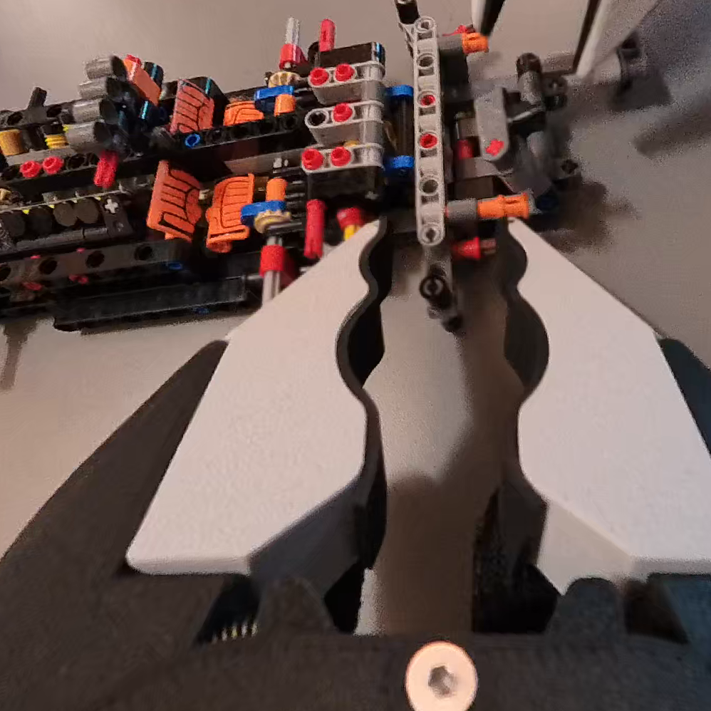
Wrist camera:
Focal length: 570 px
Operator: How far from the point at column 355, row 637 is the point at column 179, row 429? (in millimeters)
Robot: Measured point to point, the point at column 179, row 429 and the point at column 355, row 637 are 40 mm apart.
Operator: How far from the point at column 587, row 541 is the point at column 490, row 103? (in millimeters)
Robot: Measured point to point, the point at column 490, row 103 and the point at column 587, row 541 are 121 mm apart.
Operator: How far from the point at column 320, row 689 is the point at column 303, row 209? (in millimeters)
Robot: Measured point to point, the point at column 303, row 209 and the point at column 320, row 689 are 138 mm apart.
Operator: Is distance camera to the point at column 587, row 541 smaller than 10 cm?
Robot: Yep
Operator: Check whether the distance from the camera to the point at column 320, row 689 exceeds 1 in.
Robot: Yep
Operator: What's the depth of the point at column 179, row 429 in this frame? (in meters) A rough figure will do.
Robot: The range from the camera to the point at column 179, row 429 is 0.08 m.
